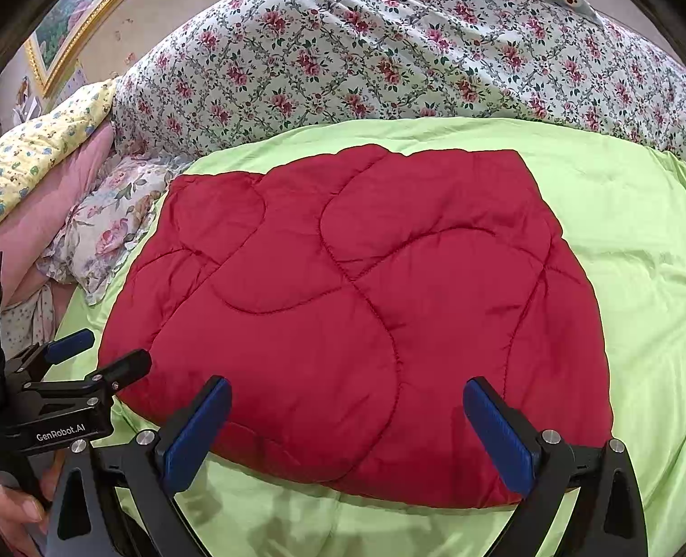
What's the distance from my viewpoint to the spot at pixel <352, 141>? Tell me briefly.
That's 455 mm.
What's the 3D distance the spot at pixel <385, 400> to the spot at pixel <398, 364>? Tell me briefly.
22 mm or so.
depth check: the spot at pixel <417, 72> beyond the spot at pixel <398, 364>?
Yes.
